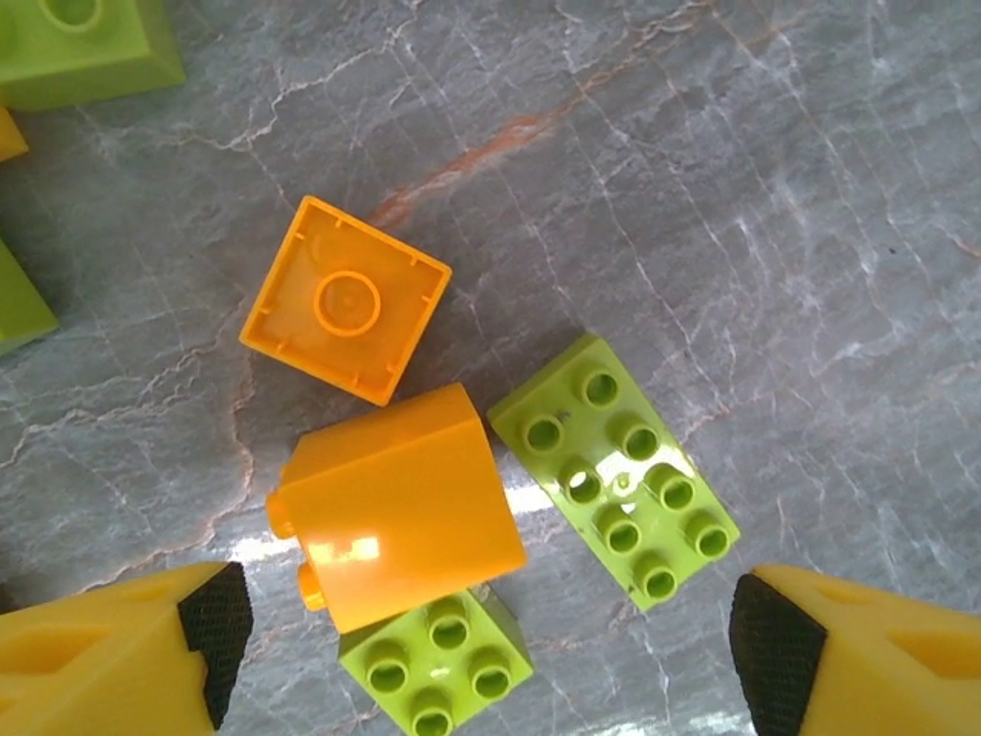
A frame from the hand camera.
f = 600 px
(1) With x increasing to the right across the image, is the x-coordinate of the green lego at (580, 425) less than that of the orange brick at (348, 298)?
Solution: No
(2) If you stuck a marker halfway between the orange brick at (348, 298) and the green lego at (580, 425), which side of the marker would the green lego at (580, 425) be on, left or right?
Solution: Right
